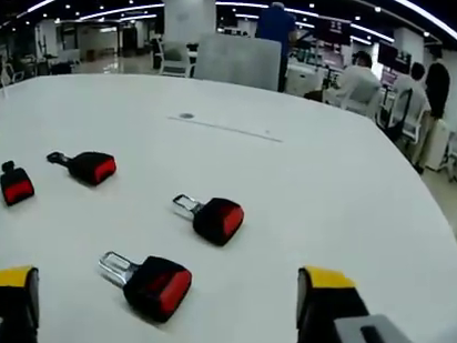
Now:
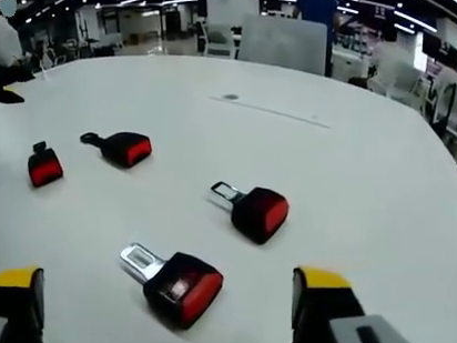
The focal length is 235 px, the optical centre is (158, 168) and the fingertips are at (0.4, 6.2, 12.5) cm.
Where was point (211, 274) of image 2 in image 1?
[181, 272]
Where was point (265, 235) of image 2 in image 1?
[224, 239]
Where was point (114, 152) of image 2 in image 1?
[81, 171]
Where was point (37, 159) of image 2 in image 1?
[8, 178]
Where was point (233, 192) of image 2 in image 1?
[193, 203]
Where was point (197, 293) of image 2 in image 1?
[172, 289]
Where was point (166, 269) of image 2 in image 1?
[141, 271]
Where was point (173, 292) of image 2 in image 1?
[151, 289]
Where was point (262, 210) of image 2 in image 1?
[220, 217]
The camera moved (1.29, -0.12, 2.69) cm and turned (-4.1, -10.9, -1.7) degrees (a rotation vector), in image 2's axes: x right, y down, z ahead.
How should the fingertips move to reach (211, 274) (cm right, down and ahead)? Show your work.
Same point in image 1: (181, 272)
Lens distortion: large, but it has little effect on this depth
With the camera's turn undone = (181, 272) rotated by (4.1, 10.9, 1.7) degrees = (223, 257)
Parallax in y = 257 - 274 = -17 px
Pixels from centre = 257 - 168 = 89 px
Depth = (focal length * move down - pixels from centre * move ahead) / parallax = (235 * (-0.12) - 89 * 2.69) / (-17) = (-28.2 - 239.41) / (-17) = -267.61 / (-17) = 15.7 cm
Right of the camera ≈ 3.9 cm
Down from the camera ≈ 7.8 cm
From the fingertips = (right, down, depth) - fingertips = (3.9, 7.8, 15.7) - (0.4, 6.2, 12.5) = (3.5, 1.6, 3.2) cm
If I closed now, would that point be between the fingertips? no
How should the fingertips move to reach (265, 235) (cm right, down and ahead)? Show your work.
Same point in image 1: (224, 239)
Lens distortion: too large to triangulate
Estimated depth ≈ 18.7 cm
Right of the camera ≈ 9.5 cm
Down from the camera ≈ 6.0 cm
From the fingertips = (right, down, depth) - fingertips = (9.5, 6.0, 18.7) - (0.4, 6.2, 12.5) = (9.1, -0.2, 6.2) cm
If I closed now, would that point be between the fingertips? no
